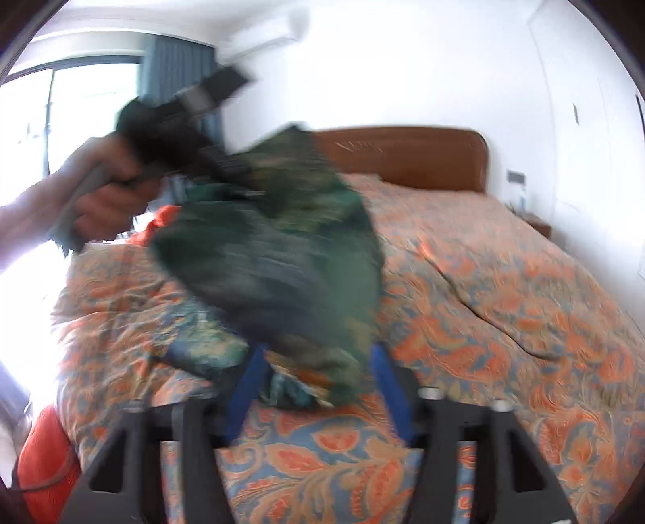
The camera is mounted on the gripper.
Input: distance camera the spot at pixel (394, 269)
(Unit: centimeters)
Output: 46.6 cm
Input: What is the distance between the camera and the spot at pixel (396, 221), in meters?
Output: 0.876 m
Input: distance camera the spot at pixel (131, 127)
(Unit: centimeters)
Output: 10.3 cm
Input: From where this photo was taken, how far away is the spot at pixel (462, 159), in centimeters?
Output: 145.6 cm
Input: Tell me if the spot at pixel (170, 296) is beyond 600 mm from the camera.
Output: no
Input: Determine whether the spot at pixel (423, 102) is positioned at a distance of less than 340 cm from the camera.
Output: yes
